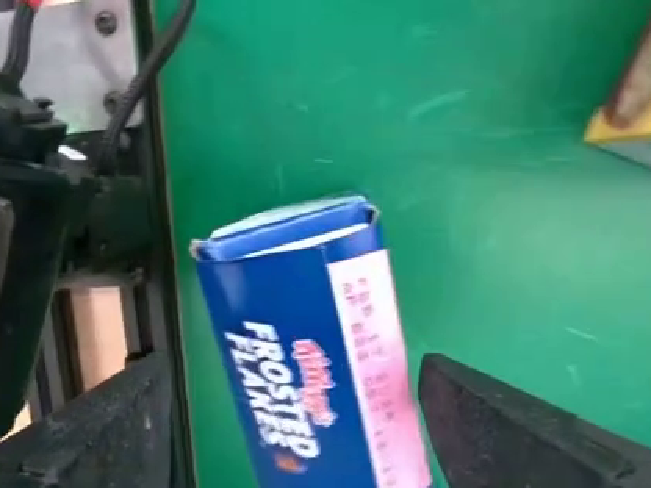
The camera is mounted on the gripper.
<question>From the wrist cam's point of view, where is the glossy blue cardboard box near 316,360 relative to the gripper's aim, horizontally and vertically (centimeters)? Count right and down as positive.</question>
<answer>[0.4, -0.4]</answer>
